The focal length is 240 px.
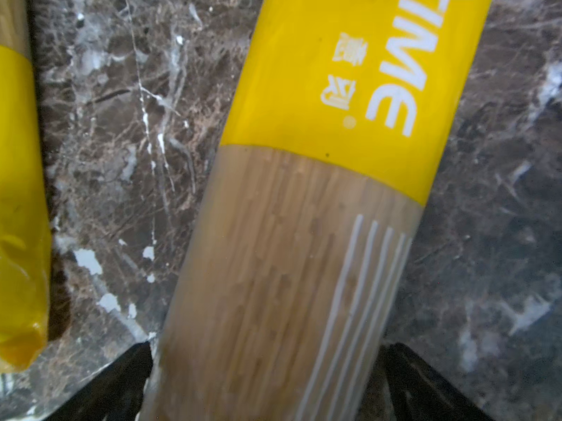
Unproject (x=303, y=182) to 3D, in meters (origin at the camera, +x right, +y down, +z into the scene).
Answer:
(0.007, -0.008, 0.073)

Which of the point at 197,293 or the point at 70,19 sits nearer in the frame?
the point at 197,293

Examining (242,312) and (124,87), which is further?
(124,87)

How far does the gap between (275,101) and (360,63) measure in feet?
0.092

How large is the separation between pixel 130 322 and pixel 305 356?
81 mm

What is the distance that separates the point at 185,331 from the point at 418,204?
0.285ft

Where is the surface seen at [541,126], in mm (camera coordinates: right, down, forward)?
(109, -33, 107)

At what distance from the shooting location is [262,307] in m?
0.071

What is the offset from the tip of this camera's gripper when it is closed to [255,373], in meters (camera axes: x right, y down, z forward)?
(-0.002, -0.008, -0.024)

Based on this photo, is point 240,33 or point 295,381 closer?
point 295,381

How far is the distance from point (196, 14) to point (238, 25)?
0.021 meters

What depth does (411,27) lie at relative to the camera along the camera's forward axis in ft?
0.255

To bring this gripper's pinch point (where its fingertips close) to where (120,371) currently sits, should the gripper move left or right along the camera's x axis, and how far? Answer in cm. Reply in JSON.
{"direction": "left", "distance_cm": 4.5}

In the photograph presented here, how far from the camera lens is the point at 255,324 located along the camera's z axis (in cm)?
7.0

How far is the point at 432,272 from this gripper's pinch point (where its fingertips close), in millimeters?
76

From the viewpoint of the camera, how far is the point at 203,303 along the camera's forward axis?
75 millimetres

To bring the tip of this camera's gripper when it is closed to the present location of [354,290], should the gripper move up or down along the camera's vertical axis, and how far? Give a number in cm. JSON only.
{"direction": "up", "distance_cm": 3.0}

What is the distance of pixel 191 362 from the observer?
0.072m

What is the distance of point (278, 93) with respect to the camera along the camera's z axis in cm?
7.9

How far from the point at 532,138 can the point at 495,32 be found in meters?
0.046

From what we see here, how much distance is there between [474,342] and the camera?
0.329ft

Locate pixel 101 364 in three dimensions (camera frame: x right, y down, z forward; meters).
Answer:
(-0.080, 0.064, 0.099)

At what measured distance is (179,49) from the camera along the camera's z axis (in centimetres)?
10.8

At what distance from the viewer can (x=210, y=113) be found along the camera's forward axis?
0.107m

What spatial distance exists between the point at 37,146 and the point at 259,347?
125 mm
